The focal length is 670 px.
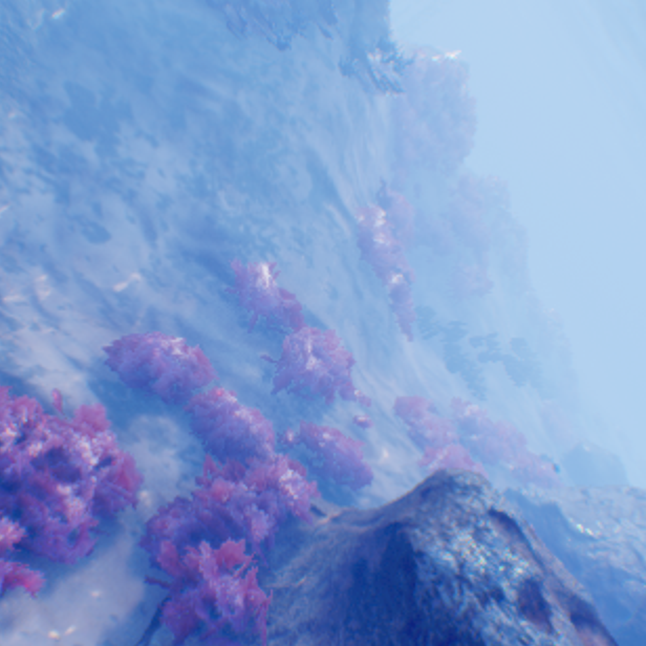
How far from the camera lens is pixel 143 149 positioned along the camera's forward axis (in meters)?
11.8

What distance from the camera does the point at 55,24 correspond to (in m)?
11.1

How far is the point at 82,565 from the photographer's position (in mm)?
6819

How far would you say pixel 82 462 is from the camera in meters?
7.29

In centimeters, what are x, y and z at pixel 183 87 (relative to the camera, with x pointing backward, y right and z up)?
(-1293, -278, 462)

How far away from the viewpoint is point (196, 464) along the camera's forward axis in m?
8.99

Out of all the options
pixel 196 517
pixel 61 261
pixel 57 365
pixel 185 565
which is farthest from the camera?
pixel 61 261

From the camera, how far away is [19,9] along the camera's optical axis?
10553 mm

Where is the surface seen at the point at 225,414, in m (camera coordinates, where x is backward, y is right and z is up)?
(-9.39, -1.41, -1.29)

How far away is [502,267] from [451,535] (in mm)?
28022

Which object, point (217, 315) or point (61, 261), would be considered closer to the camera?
point (61, 261)

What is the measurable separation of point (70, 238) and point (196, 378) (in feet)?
9.60

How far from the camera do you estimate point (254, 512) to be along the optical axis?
7921 mm

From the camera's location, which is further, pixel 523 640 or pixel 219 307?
pixel 219 307

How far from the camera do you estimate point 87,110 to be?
11.1 m

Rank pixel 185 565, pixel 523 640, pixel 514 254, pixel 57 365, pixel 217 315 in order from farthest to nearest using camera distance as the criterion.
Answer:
pixel 514 254 → pixel 217 315 → pixel 57 365 → pixel 185 565 → pixel 523 640

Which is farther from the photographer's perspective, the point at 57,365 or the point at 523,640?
the point at 57,365

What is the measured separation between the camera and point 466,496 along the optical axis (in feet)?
23.5

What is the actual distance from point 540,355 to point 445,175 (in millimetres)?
16364

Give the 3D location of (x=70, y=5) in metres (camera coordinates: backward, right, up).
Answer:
(-11.52, -4.51, 5.63)

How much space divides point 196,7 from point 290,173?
408 centimetres

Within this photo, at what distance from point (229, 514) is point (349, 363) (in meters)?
5.41

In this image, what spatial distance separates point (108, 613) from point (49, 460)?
6.09 feet
